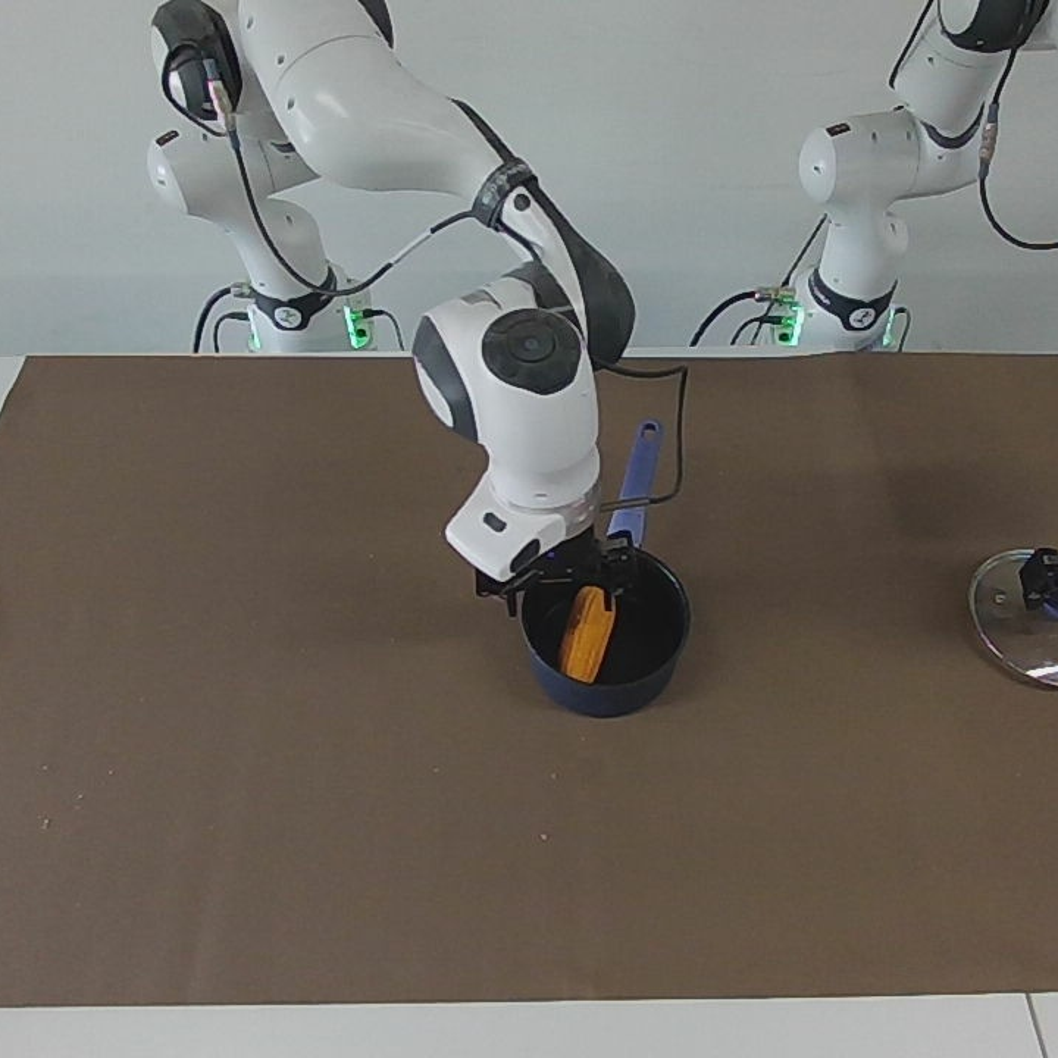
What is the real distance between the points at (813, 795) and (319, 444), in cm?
71.6
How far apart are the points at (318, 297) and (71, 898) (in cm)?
81.6
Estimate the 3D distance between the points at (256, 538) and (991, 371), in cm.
98.8
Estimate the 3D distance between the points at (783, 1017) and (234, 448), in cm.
88.1
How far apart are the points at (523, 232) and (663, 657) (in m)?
0.471
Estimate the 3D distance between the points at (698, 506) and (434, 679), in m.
0.382
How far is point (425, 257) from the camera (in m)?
1.859
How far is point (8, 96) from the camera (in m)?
1.547
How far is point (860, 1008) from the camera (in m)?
0.778
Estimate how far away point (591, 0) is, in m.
1.470
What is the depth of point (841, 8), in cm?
149.1
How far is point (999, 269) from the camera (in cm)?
194.6
